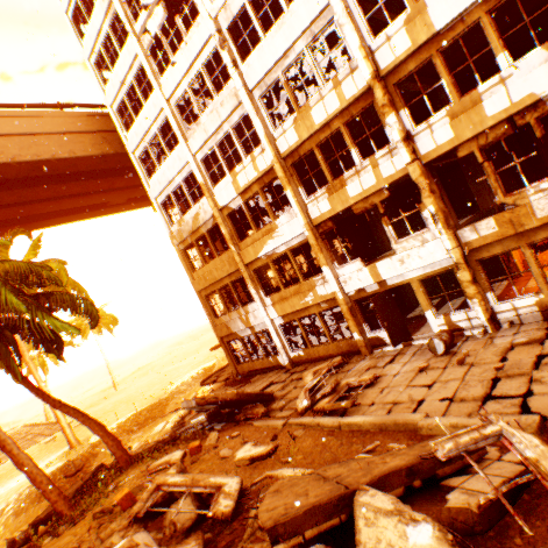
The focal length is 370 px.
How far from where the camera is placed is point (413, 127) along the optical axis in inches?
442

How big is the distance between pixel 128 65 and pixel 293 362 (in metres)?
17.7

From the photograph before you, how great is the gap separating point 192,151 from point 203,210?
2.89m

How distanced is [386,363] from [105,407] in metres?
32.0

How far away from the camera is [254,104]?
15006 mm

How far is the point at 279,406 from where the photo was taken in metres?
13.8

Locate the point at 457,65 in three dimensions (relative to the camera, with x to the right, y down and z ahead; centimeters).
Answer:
(731, -824, 1409)

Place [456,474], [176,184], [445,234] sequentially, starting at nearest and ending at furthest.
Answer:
[456,474] → [445,234] → [176,184]

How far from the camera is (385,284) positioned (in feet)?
44.7

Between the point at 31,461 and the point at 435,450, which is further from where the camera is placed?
the point at 31,461

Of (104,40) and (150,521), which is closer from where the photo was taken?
(150,521)

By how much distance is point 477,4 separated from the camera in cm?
912

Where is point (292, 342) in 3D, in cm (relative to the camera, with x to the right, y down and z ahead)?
(129, 437, 2377)

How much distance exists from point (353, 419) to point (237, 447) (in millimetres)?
3749

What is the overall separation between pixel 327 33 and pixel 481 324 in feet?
39.0

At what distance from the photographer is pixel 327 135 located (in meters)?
13.3

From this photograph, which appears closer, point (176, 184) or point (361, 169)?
point (361, 169)

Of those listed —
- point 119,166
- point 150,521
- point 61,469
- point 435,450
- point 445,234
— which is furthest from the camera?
point 119,166

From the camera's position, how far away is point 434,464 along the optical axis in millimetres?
5715

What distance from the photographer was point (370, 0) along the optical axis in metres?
12.7

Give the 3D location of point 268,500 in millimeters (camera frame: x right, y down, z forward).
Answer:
(-64, 3553, 5906)

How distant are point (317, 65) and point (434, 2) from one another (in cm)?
424

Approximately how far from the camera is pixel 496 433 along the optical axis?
5.08 meters
